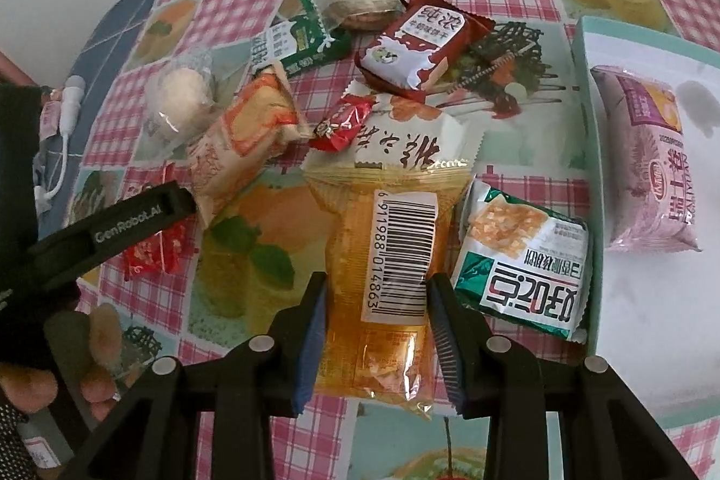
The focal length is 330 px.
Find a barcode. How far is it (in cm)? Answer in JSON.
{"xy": [386, 245], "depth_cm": 11.4}
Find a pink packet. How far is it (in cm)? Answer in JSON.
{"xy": [651, 164], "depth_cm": 11.4}
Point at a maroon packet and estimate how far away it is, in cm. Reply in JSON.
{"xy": [419, 45], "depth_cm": 18.1}
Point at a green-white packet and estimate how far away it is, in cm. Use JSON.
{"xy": [524, 261], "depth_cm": 13.0}
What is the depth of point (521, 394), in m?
0.057
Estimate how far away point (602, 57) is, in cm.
17.3
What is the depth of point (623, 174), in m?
0.124
